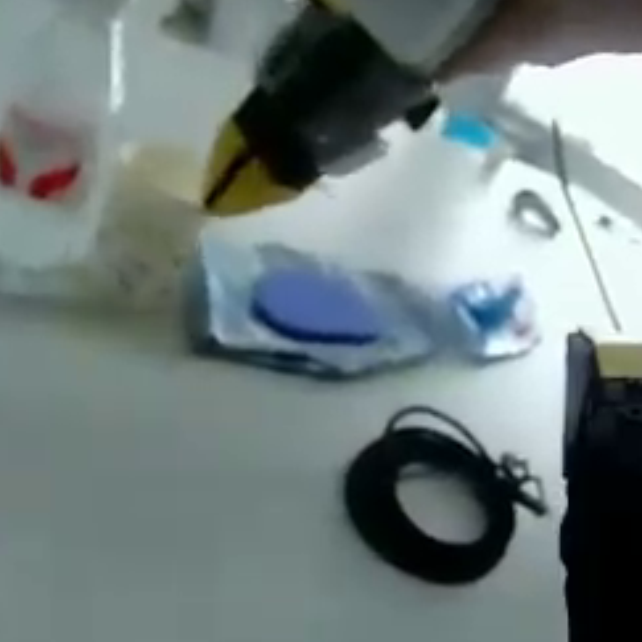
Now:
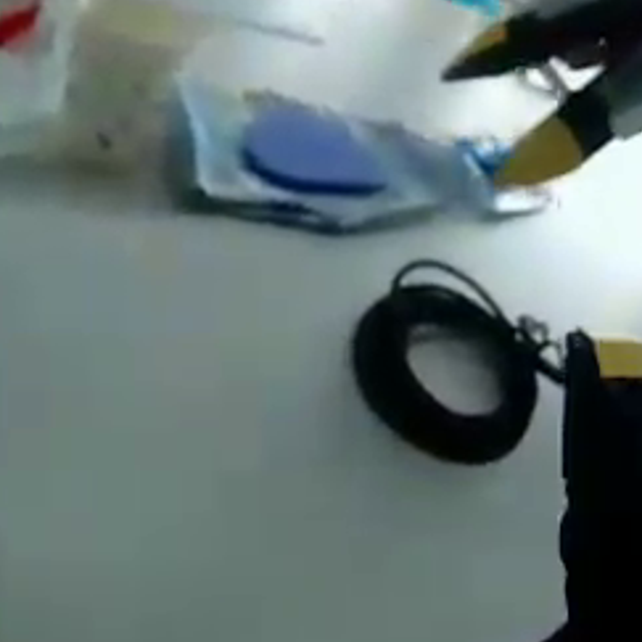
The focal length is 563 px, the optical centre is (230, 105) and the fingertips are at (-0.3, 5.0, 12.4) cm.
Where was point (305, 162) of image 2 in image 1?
[309, 314]
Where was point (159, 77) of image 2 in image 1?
[182, 234]
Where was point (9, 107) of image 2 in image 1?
[42, 252]
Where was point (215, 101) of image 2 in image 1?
[230, 256]
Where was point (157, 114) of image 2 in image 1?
[177, 268]
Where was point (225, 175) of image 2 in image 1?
[236, 326]
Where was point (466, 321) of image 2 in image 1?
[453, 460]
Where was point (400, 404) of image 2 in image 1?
[388, 532]
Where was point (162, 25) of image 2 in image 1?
[184, 180]
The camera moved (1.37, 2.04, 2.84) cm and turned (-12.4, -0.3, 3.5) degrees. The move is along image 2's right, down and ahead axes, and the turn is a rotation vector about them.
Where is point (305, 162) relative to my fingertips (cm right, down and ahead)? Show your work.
Match in image 1: (309, 314)
Lens distortion: too large to triangulate
Estimated depth ≈ 35.6 cm
Right of the camera = (x − centre x) × depth ÷ focal length = (305 − 230) × 35.6 ÷ 563 = 4.7 cm
Down from the camera = (y − centre y) × depth ÷ focal length = (162 − 105) × 35.6 ÷ 563 = 3.6 cm
Offset = (right, down, depth) − fingertips = (4.7, 3.6, 35.6) − (-0.3, 5.0, 12.4) = (5.0, -1.4, 23.2) cm
If I closed now, would that point be between the fingertips? no
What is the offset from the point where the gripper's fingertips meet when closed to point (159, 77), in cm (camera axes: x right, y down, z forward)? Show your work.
Match in image 1: (182, 234)
Lens distortion: too large to triangulate
Estimated depth ≈ 27.2 cm
Right of the camera = (x − centre x) × depth ÷ focal length = (159 − 230) × 27.2 ÷ 563 = -3.4 cm
Down from the camera = (y − centre y) × depth ÷ focal length = (77 − 105) × 27.2 ÷ 563 = -1.4 cm
Offset = (right, down, depth) − fingertips = (-3.4, -1.4, 27.2) − (-0.3, 5.0, 12.4) = (-3.1, -6.4, 14.8) cm
If I closed now, would that point be between the fingertips? no
